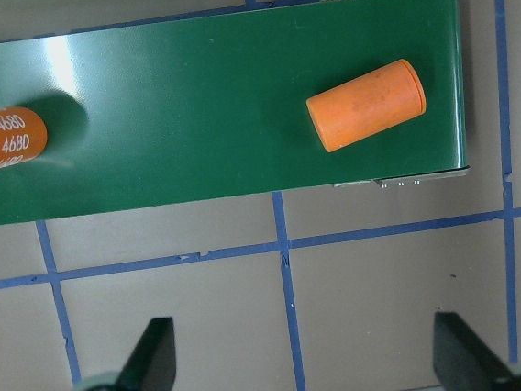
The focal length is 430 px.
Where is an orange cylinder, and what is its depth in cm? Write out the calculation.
Position in the image: (366, 106)
Endpoints: (315, 126), (420, 82)
Span in pixels = √((420 - 315)² + (126 - 82)²) = 114 px
Actual span ≈ 8.8 cm
Depth = focal length · actual span / span in pixels = 430 · 8.8 / 114 = 33.2 cm
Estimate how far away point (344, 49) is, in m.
0.350
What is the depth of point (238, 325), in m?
0.465
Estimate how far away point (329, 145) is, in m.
0.336
